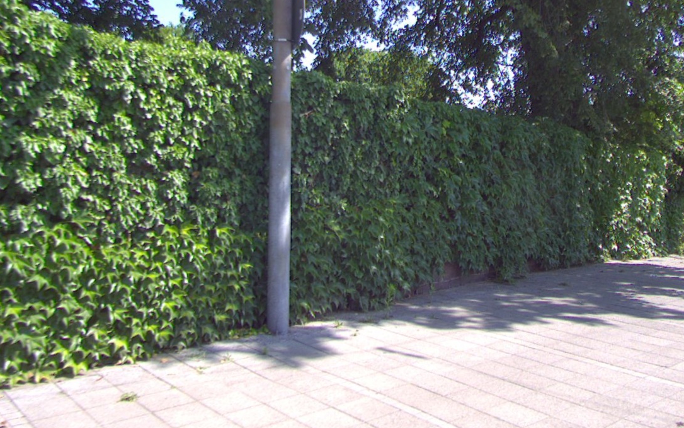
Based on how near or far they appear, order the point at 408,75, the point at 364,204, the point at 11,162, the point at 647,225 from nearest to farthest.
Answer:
the point at 11,162, the point at 364,204, the point at 647,225, the point at 408,75

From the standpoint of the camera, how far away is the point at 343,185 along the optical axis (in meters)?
6.66

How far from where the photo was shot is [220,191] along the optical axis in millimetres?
5400

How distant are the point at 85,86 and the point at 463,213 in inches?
199

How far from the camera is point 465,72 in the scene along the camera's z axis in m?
19.9

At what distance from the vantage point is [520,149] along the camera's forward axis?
8927 millimetres

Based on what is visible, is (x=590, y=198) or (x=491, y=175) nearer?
(x=491, y=175)

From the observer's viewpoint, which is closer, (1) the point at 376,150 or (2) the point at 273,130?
(2) the point at 273,130

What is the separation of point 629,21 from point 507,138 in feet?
51.4

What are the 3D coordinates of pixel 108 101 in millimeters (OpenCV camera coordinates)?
(-1733, -808, 4592)

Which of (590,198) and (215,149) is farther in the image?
(590,198)

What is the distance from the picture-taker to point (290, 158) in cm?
600

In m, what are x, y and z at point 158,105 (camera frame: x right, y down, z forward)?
(-1.47, -0.83, 4.95)

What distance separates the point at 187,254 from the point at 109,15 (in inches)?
72.1

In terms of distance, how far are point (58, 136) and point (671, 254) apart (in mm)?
10989

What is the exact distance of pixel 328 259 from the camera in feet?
20.6

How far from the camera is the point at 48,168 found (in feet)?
14.5

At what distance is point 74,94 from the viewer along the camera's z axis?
4.50 meters

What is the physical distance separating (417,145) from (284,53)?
28.1 feet

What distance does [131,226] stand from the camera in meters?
4.99

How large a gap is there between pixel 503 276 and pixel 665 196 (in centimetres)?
575

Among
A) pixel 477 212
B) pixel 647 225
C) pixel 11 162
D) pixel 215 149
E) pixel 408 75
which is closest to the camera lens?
pixel 11 162

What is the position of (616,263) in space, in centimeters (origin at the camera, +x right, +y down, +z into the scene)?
(436, 74, 1003)
